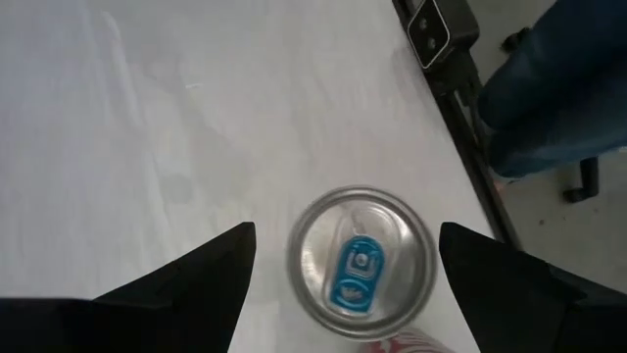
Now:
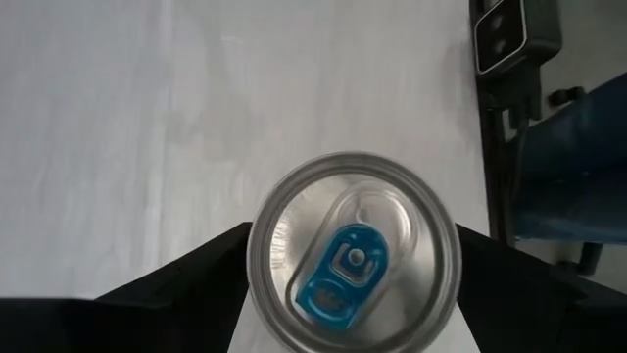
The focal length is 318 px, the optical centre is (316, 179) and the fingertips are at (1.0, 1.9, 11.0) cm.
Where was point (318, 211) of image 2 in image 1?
[326, 235]
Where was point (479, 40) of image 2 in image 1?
[414, 41]
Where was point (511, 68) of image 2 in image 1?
[447, 57]
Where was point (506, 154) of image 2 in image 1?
[469, 127]
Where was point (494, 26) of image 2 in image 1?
[422, 27]
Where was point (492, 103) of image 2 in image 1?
[443, 88]
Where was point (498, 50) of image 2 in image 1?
[432, 46]
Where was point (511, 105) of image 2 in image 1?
[458, 86]
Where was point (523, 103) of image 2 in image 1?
[466, 82]
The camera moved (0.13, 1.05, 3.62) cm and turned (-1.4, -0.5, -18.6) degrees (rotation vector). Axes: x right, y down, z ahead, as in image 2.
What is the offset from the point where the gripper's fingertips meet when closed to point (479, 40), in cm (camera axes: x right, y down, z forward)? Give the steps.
Match in image 1: (414, 41)
Lens distortion: small
Corrected for the turn = (414, 41) rotated by (1.4, 0.5, 18.6) degrees = (459, 71)
Parallax in y = 71 − 40 = 31 px
Pixels from centre = 71 − 179 = -108 px
Depth = (focal length × move down − pixels from centre × move ahead) / parallax = (318 × 1.05 − (-108) × 3.62) / 31 = (333.9 − (-390.96)) / 31 = 724.86 / 31 = 23.4 cm
Right of the camera ≈ 12.2 cm
Down from the camera ≈ -10.3 cm
From the fingertips = (right, down, depth) − fingertips = (12.2, -10.3, 23.4) − (1.0, 1.9, 11.0) = (11.2, -12.2, 12.4) cm
Is that point where the fingertips would close? no
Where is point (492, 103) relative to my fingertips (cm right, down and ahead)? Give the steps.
Match in image 1: (443, 88)
Lens distortion: small
Corrected for the turn = (443, 88) rotated by (1.4, 0.5, 18.6) degrees = (471, 126)
Parallax in y = 126 − 103 = 23 px
Pixels from centre = 126 − 179 = -53 px
Depth = (focal length × move down − pixels from centre × move ahead) / parallax = (318 × 1.05 − (-53) × 3.62) / 23 = (333.9 − (-191.86)) / 23 = 525.76 / 23 = 22.9 cm
Right of the camera = (x − centre x) × depth / focal length = (492 − 316) × 22.9 / 318 = 12.7 cm
Down from the camera = (y − centre y) × depth / focal length = (103 − 179) × 22.9 / 318 = -5.5 cm
From the fingertips = (right, down, depth) − fingertips = (12.7, -5.5, 22.9) − (1.0, 1.9, 11.0) = (11.7, -7.4, 11.9) cm
Is that point where the fingertips would close? no
